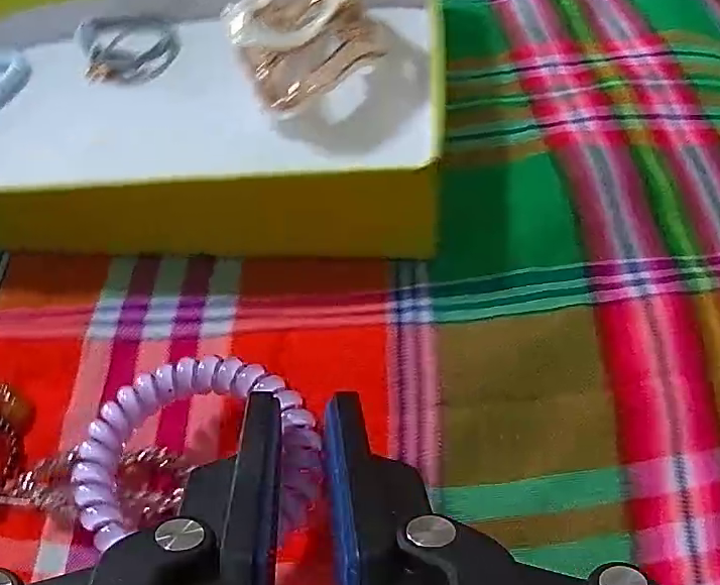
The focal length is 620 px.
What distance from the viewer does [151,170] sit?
0.655 ft

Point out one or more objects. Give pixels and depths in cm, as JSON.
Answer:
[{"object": "tray", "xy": [140, 216], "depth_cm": 16.2}]

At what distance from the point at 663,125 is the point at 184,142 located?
167mm

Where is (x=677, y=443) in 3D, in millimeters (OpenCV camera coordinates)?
(75, 36, 130)

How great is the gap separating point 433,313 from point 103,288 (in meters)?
0.096

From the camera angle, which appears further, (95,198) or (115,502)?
(95,198)

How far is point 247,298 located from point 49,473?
0.233ft

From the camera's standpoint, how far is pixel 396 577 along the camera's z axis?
0.241 feet

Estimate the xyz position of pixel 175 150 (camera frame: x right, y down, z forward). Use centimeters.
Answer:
(-6.3, -4.9, 20.4)

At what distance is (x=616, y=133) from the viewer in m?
0.189

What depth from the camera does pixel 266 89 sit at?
196 millimetres

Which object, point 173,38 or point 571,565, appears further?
point 173,38

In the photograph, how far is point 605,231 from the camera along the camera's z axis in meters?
0.167

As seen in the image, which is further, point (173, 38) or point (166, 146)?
point (173, 38)

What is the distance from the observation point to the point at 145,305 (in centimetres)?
16.8

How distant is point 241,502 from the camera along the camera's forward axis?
83 mm

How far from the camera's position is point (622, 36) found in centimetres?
22.3

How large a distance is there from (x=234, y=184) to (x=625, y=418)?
0.362 ft
